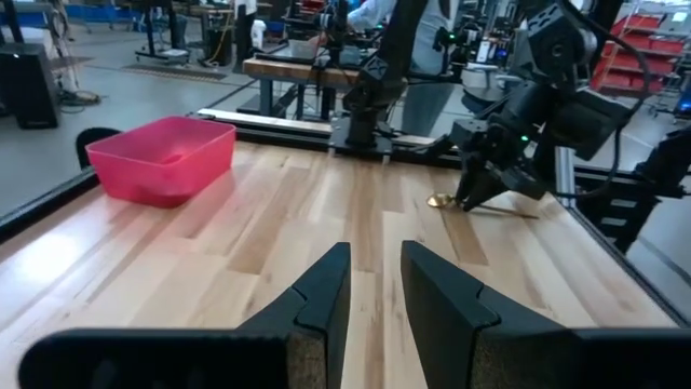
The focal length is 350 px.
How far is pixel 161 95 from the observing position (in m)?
3.88

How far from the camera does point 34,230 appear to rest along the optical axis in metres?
0.40

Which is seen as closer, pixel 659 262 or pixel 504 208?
pixel 504 208

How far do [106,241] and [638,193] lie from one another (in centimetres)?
89.3

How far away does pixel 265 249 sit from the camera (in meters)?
0.41

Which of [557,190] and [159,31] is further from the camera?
[159,31]

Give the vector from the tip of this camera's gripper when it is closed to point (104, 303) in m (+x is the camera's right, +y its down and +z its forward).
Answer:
(-0.233, 0.077, 0.207)

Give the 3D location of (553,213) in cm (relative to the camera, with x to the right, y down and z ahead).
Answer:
(33.8, 2.6, 57.2)

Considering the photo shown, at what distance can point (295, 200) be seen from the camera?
1.707 ft

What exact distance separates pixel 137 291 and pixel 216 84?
479.9 cm

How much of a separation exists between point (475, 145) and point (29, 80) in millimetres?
3613

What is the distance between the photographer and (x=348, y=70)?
164.4 centimetres

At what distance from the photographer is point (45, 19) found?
4.01 meters

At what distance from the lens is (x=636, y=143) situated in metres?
3.53

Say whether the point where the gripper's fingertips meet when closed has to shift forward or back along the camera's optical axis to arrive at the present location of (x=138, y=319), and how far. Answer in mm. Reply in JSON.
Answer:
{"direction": "forward", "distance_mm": 195}

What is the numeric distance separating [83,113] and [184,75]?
1997 mm

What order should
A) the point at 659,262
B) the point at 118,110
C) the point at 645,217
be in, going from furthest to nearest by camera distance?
1. the point at 118,110
2. the point at 659,262
3. the point at 645,217

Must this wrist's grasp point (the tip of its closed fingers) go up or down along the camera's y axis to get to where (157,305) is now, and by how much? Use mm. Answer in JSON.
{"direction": "down", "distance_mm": 80}

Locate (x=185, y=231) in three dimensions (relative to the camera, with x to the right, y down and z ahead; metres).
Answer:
(-0.198, 0.041, 0.424)

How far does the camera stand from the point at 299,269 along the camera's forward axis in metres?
0.39

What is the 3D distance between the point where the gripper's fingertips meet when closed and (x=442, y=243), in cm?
37.1

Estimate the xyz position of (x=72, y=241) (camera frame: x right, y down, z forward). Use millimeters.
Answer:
(-306, 49, 386)

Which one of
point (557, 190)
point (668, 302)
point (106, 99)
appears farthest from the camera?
point (106, 99)

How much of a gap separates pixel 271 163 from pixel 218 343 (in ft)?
2.02

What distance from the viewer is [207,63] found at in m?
5.18

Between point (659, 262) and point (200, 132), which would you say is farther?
point (659, 262)

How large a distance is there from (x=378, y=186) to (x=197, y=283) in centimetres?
33.2
